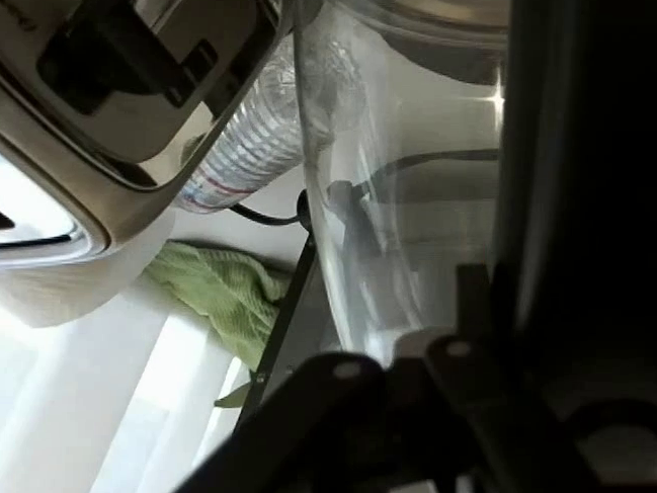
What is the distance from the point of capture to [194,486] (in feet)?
0.319

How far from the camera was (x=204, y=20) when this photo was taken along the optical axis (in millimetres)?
324

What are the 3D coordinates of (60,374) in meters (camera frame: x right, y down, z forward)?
(-0.239, 0.115, 0.721)

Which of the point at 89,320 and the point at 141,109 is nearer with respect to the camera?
the point at 141,109

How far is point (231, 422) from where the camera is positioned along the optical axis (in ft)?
2.589

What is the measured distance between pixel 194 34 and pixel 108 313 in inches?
19.00

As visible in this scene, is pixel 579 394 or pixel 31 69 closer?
pixel 579 394

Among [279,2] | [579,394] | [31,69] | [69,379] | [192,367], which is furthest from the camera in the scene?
[192,367]

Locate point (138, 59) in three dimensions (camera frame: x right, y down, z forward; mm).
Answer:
(-67, -68, 279)

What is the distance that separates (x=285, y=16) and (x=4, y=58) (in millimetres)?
145

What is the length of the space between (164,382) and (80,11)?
0.558m

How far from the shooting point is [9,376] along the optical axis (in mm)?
699

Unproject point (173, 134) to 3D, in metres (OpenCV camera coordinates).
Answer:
(-0.062, -0.046, 0.313)

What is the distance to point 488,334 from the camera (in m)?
0.129

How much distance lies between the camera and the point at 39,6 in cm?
27.2

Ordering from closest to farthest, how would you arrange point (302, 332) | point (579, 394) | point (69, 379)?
point (579, 394), point (302, 332), point (69, 379)

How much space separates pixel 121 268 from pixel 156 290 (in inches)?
8.77

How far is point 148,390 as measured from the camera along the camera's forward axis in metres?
0.777

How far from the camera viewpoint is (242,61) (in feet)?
1.122

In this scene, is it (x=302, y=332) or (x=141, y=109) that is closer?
(x=141, y=109)

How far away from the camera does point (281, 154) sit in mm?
441

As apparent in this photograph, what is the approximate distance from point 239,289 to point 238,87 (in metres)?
0.371

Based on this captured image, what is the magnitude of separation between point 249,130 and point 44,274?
0.179 meters
